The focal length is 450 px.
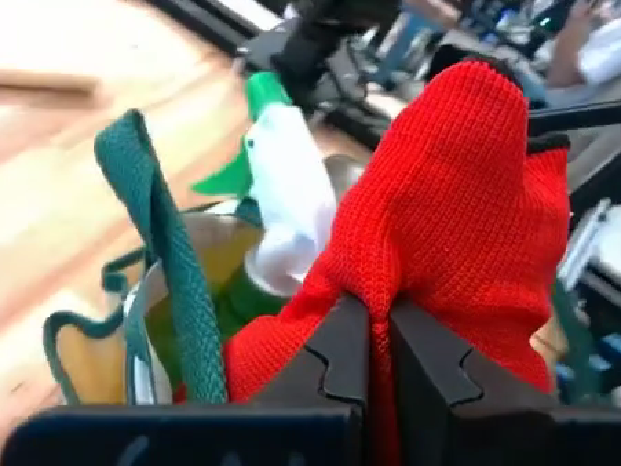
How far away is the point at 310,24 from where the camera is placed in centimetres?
48.0

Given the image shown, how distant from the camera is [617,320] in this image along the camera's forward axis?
0.560 m

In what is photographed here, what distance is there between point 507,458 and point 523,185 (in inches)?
3.12

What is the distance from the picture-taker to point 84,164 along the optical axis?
0.338 meters

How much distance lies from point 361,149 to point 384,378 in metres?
0.471

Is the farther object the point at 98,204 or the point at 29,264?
the point at 98,204

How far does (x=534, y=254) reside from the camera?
10.4 centimetres

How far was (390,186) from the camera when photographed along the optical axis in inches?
3.94

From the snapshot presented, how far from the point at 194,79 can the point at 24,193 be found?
0.236m

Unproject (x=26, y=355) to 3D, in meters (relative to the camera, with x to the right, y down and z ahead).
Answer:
(-0.147, 0.063, 0.235)

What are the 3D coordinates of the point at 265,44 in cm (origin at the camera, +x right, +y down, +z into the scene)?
(-5.3, -22.1, 52.9)

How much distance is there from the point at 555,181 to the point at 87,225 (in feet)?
0.940

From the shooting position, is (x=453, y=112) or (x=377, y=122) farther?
(x=377, y=122)

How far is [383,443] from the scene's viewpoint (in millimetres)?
82

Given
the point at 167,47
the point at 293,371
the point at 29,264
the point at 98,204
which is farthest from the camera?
the point at 167,47

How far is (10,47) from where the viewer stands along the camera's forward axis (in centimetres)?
38.0

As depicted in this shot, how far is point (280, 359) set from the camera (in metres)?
0.096

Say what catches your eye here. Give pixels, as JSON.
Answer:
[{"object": "green-and-white spray bottle", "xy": [285, 193]}, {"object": "green loop handle", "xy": [167, 264]}]
